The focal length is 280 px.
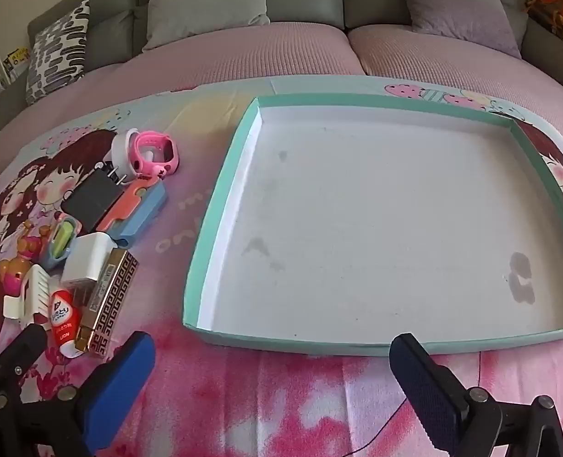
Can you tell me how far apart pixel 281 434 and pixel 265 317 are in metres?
0.068

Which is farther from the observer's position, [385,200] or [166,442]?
[385,200]

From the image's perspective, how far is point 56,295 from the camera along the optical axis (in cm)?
16.2

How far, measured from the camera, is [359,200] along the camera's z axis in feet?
0.659

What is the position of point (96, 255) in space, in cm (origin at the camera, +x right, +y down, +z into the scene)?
(-13.7, 1.7, 17.6)

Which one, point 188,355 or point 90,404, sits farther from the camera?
point 188,355

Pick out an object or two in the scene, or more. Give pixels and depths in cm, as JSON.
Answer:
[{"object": "teal tray", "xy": [214, 203], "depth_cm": 18.0}]

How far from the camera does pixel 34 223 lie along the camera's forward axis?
0.813 ft

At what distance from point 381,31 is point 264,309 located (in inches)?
31.28

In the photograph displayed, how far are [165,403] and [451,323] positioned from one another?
0.172 metres

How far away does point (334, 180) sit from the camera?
21.6 cm

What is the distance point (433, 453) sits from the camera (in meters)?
0.094

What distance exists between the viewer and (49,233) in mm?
196

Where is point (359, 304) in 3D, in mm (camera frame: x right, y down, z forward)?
(46, 43, 154)

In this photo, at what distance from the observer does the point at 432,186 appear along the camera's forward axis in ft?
0.665

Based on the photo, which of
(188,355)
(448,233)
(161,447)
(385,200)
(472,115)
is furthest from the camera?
(472,115)

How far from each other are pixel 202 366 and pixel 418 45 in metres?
0.695

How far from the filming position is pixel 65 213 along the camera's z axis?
19.1 cm
